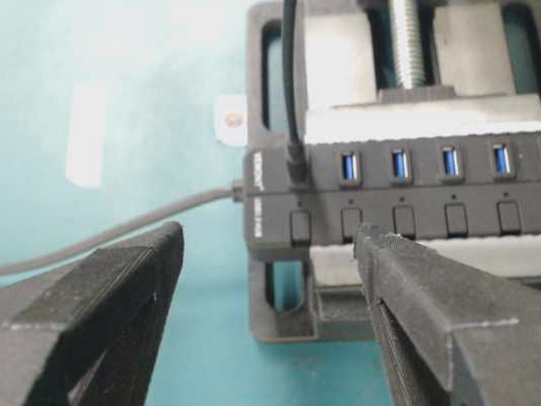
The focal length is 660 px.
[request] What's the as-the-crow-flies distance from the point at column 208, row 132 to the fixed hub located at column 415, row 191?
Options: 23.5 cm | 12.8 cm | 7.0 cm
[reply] 12.8 cm
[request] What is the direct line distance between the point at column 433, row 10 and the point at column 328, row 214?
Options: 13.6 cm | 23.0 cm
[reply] 13.6 cm
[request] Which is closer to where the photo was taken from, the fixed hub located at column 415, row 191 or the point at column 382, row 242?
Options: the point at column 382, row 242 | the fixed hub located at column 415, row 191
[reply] the point at column 382, row 242
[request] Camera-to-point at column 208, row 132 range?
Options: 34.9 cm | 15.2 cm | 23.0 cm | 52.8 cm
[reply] 34.9 cm
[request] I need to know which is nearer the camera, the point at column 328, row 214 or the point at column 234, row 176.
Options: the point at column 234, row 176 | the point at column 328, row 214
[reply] the point at column 328, row 214
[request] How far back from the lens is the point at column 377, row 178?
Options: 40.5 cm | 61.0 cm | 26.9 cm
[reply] 26.9 cm
